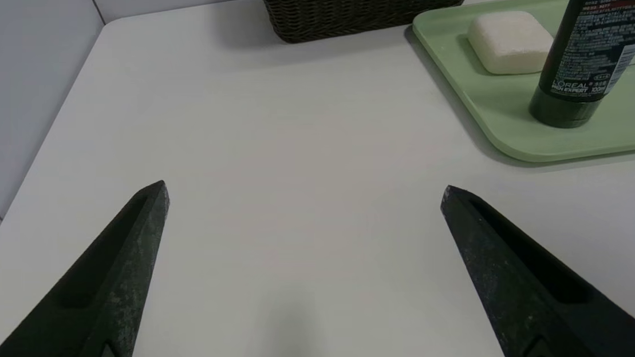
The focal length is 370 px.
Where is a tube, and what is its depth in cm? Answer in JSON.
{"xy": [582, 61], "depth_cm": 27.0}
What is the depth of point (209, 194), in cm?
31.2
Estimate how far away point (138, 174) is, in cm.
33.9
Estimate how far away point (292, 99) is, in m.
0.386
